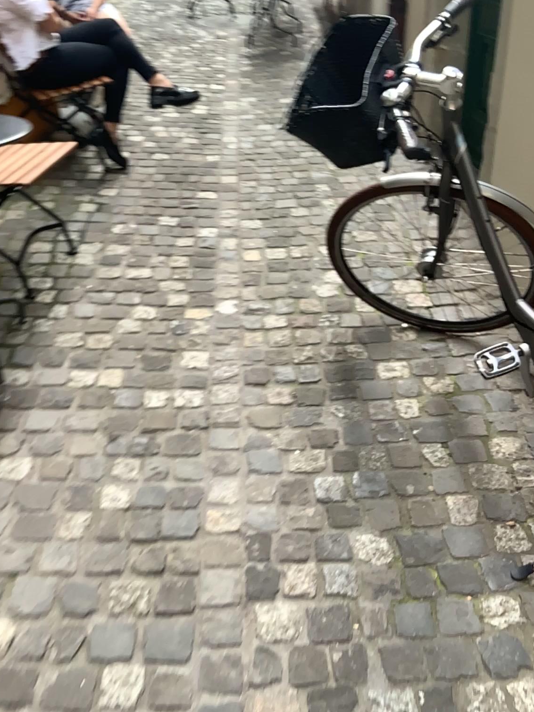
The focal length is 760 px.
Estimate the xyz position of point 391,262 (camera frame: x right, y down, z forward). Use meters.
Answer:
(0.48, -0.36, 2.91)

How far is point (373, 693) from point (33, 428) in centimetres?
122

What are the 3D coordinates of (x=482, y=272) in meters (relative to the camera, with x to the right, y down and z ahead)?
(0.69, -0.27, 2.42)

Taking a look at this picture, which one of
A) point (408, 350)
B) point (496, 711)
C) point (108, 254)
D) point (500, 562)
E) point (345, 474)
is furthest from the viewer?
point (108, 254)

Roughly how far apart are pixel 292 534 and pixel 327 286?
1.27 metres

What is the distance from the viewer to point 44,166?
9.22 ft

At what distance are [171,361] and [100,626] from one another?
1038 millimetres

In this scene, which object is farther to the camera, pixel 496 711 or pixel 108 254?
pixel 108 254

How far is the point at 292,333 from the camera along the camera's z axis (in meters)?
2.69

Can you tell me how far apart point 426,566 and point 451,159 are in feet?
3.41

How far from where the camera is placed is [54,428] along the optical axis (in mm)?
2237

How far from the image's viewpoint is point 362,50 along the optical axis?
2069 mm

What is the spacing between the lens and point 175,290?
2941 millimetres

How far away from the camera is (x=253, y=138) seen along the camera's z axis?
4436 mm

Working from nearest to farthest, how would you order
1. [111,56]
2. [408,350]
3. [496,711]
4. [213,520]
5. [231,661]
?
[496,711], [231,661], [213,520], [408,350], [111,56]

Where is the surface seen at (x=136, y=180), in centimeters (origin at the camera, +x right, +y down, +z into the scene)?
(-67, -90, 387)

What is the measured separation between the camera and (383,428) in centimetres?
225

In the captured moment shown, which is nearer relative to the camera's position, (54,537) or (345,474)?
(54,537)

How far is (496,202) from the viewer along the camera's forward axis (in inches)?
84.8

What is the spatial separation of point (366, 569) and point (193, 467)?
572 millimetres

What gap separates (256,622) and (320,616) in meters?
0.14

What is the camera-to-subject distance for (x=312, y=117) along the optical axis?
1.95 meters
